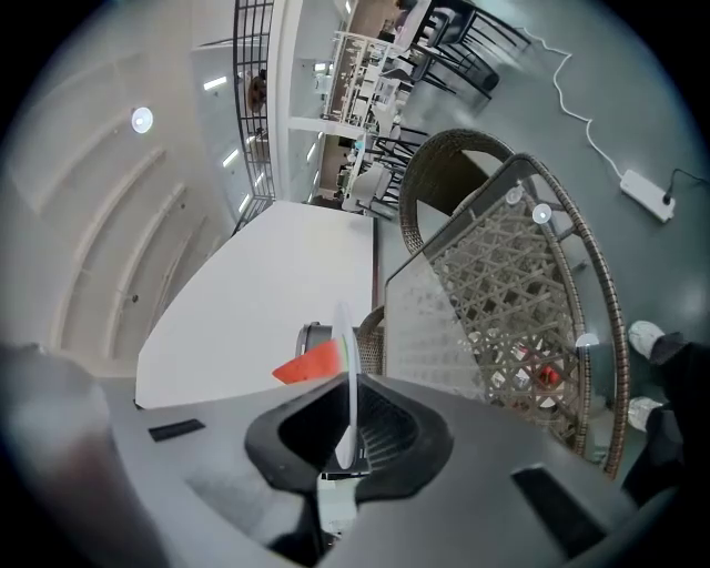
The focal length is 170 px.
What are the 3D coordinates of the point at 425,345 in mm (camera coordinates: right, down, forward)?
(182, 147, 404)

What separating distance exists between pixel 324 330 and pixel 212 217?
21.559 feet

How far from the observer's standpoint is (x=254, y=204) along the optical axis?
459.9cm

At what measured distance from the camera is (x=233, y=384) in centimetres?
156.0

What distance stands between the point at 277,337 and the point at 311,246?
4.807ft

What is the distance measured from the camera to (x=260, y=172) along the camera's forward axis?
3.960m

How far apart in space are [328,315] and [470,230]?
2.089m

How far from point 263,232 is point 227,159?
4467mm

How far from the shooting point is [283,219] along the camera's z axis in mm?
2666

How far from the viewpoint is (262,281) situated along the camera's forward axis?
2153 millimetres

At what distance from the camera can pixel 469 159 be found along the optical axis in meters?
0.386

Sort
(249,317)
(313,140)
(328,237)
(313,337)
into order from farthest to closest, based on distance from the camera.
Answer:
1. (313,140)
2. (328,237)
3. (249,317)
4. (313,337)

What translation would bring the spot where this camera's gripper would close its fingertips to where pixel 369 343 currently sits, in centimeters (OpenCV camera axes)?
(9.2, 26.1, 83.3)

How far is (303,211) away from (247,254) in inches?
50.43

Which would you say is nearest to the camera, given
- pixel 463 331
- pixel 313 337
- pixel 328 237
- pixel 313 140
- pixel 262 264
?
pixel 463 331

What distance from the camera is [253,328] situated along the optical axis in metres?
1.880

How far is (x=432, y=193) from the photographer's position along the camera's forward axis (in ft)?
1.966

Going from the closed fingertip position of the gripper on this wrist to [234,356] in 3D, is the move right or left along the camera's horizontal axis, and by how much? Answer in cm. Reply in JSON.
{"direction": "left", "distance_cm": 144.6}

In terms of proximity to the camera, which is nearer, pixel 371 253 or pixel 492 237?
pixel 492 237

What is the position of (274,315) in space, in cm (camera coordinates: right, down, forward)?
(-104.0, 34.2, 202.6)

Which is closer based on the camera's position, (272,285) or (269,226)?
(272,285)

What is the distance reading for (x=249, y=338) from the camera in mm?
1817

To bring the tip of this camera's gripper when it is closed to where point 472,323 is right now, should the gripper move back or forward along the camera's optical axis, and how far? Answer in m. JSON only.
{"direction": "forward", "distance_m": 0.175}

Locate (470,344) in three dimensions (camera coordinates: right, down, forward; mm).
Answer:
(219, 105, 273)

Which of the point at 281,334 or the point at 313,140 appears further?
the point at 313,140

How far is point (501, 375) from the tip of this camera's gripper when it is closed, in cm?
27.0

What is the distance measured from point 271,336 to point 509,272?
221.9 cm
